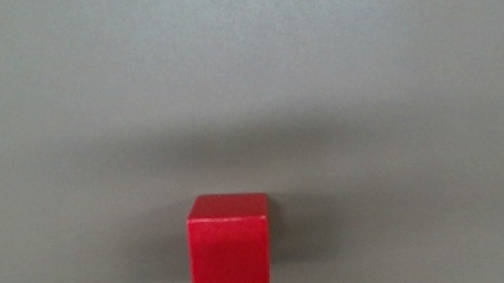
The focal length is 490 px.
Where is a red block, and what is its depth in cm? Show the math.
Pixel: (227, 223)
Edge pixels: (189, 242), (269, 240)
Size in the image = √((269 − 189)² + (242 − 240)²) = 80 px
Physical size ≈ 4.8 cm
Distance from the camera = focal length × physical size / size in the image = 490 × 4.8 / 80 = 29.4 cm
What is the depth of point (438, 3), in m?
0.306
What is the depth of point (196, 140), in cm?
32.9
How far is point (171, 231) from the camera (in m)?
0.345
